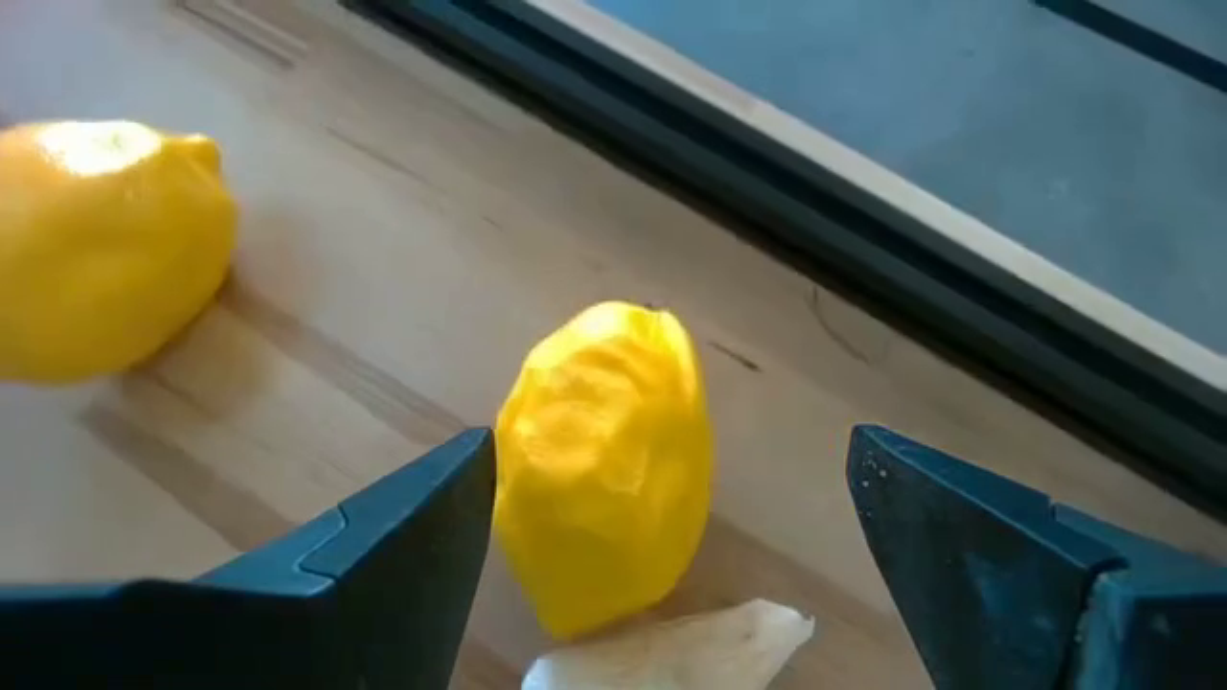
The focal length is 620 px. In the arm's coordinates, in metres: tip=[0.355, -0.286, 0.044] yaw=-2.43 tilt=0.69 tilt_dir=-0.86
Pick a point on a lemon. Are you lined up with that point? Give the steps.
Lemon: at (604, 460)
Going straight down, the gripper lands at: (681, 462)
Error right in the image ≈ -0.015 m
Error up in the image ≈ 0.000 m
Image right, in the arm's axes = (cos(yaw), sin(yaw)) = (cos(-2.43), sin(-2.43)) = (-0.757, -0.653)
Image up, in the arm's axes = (-sin(yaw), cos(yaw)) = (0.653, -0.757)
Move = error right × image right + error up × image up = -0.015 × (-0.757, -0.653) + 0.000 × (0.653, -0.757) = (0.011, 0.010) m
Target = tip + move = (0.355, -0.286) + (0.011, 0.010) = (0.366, -0.276) m
Distance to move = √(0.011² + 0.010²) = 0.015 m
Lined up (within 0.02 m)? 0.015 < 0.02, so yes
